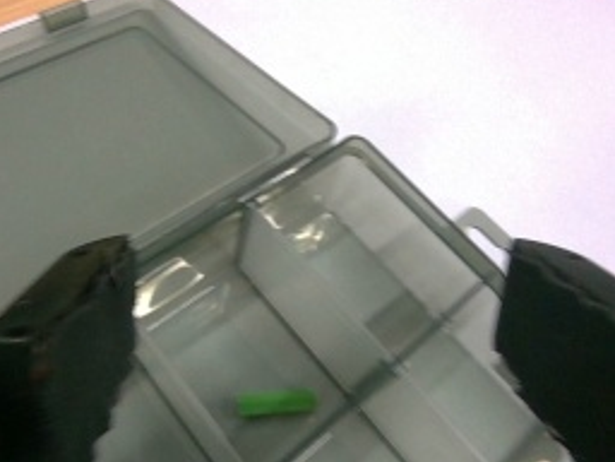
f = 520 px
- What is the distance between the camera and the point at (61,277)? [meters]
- Approximately 0.080 meters.
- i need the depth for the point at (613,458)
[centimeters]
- Roughly 7.2 centimeters.
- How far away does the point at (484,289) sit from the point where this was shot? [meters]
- Maybe 0.168 meters.
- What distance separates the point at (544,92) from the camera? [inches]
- Around 10.9 inches.
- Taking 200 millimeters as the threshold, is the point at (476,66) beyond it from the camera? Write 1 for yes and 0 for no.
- 1
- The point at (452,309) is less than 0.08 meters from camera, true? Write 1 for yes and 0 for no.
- 0
